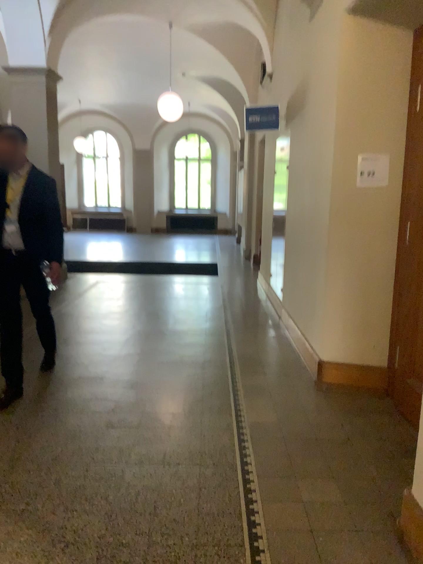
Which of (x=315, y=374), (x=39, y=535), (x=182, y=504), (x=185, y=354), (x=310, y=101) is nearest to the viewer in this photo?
(x=39, y=535)

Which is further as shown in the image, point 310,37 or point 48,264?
point 310,37

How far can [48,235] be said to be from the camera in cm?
337

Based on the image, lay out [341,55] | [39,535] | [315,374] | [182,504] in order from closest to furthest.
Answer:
[39,535] → [182,504] → [341,55] → [315,374]

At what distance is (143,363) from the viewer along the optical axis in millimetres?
4043

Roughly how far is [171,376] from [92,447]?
3.77 feet

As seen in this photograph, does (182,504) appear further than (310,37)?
No

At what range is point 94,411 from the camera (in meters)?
3.14

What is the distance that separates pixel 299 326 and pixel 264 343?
393mm

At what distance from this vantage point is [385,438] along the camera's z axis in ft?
9.37

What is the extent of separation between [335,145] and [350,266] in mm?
884

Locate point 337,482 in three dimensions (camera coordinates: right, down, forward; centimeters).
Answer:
(64, 105, 239)

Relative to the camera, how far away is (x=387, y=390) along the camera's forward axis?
3.41 meters

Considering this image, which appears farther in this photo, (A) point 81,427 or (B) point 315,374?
(B) point 315,374

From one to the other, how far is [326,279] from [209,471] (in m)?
1.75

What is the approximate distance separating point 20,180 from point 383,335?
9.40ft

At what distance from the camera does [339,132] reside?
132 inches

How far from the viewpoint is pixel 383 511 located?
2.18 meters

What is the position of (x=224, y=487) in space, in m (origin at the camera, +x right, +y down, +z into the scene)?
(0.07, 1.05, 2.34)

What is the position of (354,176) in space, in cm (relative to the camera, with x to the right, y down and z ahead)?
(102, -71, 334)

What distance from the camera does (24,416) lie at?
3.06m

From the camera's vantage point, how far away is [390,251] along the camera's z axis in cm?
338

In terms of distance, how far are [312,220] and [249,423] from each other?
1771 mm
